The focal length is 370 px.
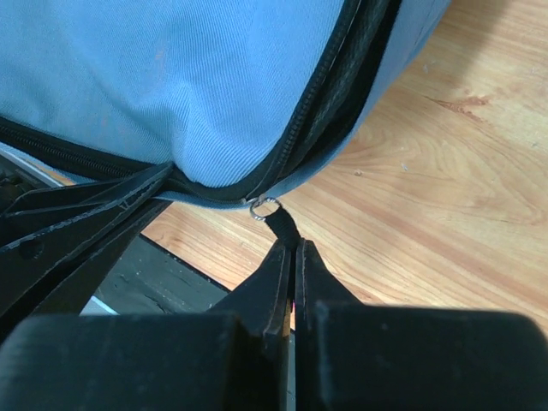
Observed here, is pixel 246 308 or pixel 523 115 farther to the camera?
pixel 523 115

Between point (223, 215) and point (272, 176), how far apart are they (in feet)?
0.466

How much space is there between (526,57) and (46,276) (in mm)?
227

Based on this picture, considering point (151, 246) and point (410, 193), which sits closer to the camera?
point (410, 193)

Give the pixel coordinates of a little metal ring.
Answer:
(263, 208)

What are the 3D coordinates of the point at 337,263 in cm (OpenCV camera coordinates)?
(4.4, 3.9, 24.9)

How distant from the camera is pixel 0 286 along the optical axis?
0.139 m

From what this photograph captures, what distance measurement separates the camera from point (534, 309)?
0.196 metres

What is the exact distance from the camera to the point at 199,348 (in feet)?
0.108

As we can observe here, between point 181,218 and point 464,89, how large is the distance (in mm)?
227

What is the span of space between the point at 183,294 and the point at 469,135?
0.886 ft

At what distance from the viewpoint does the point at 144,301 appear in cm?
37.3

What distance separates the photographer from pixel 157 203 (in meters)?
0.193

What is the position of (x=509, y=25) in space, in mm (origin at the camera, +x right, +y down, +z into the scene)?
(105, -80, 156)

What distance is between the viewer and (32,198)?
0.634ft

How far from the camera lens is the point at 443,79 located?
0.580ft

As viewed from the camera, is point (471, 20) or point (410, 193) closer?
point (471, 20)

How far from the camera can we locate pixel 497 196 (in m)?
0.184
